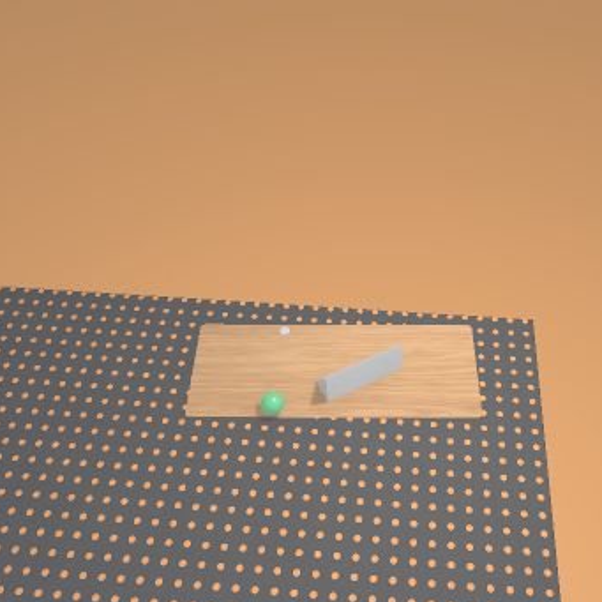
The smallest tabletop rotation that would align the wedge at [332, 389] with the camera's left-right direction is 24 degrees.
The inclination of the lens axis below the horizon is 53 degrees.
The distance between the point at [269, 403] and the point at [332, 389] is 4.6 inches.
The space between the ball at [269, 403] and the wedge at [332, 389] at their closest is 2.9 inches.
